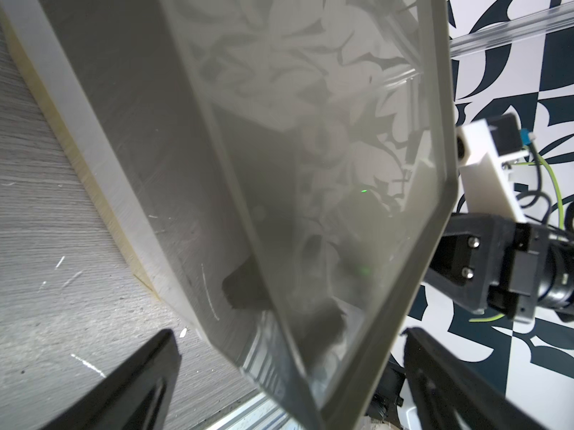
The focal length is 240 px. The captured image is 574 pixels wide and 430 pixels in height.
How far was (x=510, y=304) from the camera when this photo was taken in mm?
167

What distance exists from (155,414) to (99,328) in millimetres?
184

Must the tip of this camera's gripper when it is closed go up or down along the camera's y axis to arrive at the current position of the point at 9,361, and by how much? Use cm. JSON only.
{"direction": "down", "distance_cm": 5.3}

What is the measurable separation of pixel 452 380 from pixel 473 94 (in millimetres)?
821

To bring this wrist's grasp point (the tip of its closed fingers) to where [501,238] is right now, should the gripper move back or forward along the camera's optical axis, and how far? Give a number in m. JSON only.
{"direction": "forward", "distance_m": 0.071}

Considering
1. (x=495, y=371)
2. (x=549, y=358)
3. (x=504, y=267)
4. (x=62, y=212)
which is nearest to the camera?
(x=504, y=267)

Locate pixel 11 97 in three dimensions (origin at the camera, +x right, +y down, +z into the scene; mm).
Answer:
(-191, -76, 163)

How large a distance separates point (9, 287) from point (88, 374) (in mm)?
95

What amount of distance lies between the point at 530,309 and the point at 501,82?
0.706m

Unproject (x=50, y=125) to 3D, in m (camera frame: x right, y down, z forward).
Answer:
(-0.179, -0.063, 0.178)

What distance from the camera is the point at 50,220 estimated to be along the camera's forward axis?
0.606 ft

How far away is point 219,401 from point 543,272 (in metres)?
0.366

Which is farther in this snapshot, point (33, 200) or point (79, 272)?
point (79, 272)

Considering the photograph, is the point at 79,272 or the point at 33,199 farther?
the point at 79,272

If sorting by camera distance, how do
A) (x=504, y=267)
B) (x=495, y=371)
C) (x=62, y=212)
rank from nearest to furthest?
1. (x=504, y=267)
2. (x=62, y=212)
3. (x=495, y=371)

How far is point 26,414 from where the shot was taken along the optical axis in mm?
188

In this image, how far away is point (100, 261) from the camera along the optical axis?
21.2 centimetres

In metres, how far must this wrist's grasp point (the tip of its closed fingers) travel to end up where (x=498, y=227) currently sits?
0.167

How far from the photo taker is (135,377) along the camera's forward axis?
0.235 feet

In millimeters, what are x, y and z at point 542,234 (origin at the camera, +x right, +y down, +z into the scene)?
(172, 13, 162)

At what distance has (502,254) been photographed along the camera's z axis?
0.556 feet

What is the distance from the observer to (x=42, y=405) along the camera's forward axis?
19.4 centimetres

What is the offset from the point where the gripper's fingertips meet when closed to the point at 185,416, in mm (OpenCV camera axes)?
(-119, 174, 192)

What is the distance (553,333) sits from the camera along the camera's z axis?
1.796 ft

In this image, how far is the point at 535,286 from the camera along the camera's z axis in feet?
0.533

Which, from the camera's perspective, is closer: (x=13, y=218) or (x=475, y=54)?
(x=13, y=218)

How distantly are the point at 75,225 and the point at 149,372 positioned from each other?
0.587 feet
